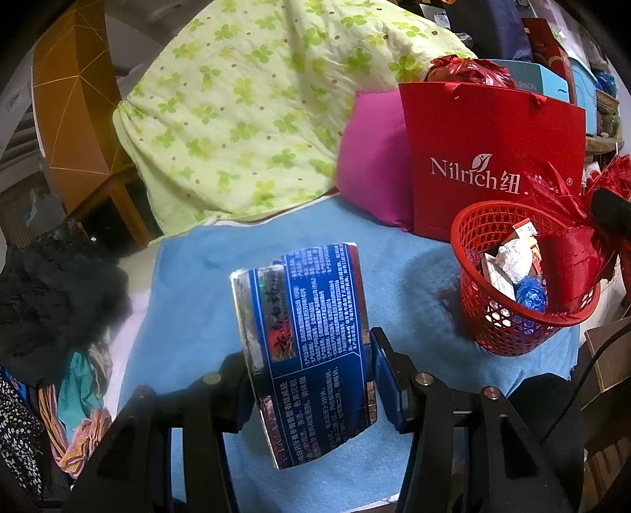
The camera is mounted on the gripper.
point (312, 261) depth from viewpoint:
9.1 centimetres
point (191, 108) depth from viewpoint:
78.3 centimetres
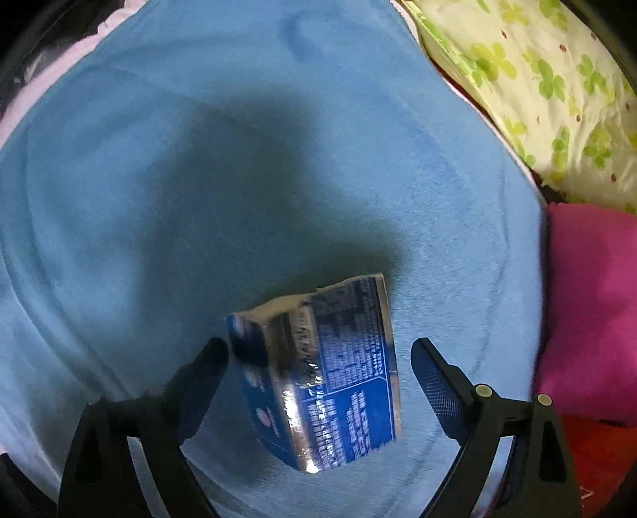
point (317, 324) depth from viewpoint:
8.8 centimetres
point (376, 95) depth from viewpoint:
16.9 centimetres
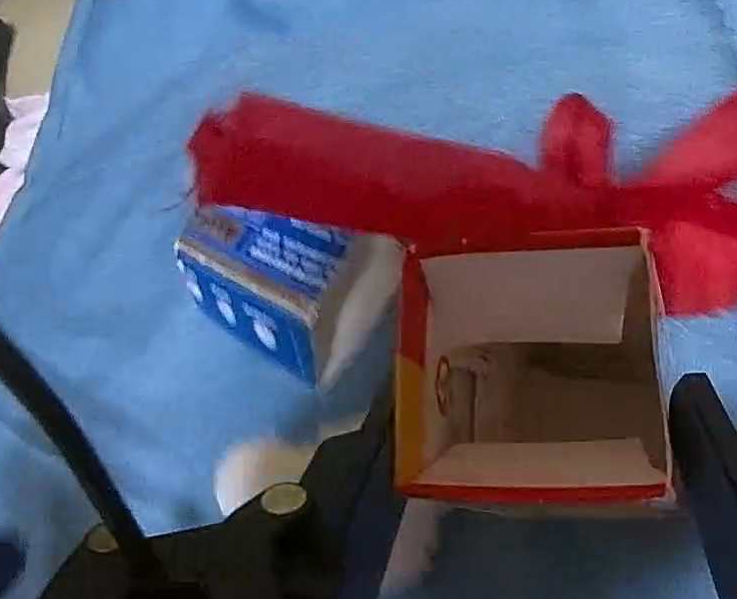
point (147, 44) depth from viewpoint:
43.5 centimetres
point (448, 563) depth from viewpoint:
16.6 centimetres
